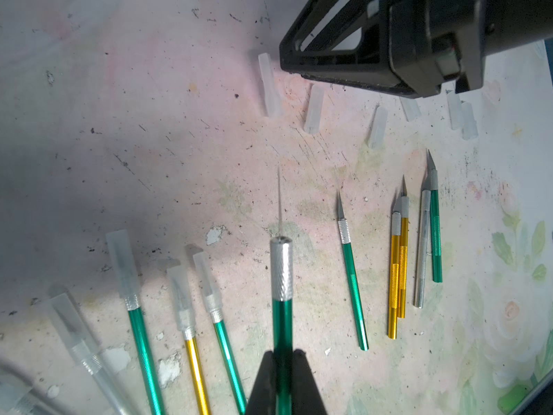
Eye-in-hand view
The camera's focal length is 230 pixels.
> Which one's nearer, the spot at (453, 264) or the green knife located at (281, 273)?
The green knife located at (281, 273).
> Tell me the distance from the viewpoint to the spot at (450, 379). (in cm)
Roughly 23.7 cm.
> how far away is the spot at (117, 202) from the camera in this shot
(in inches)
Roughly 6.2 in.
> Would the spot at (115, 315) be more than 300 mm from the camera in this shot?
No.
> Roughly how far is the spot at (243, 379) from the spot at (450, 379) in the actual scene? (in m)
Roughly 0.230 m.
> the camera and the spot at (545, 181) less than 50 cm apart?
Yes.
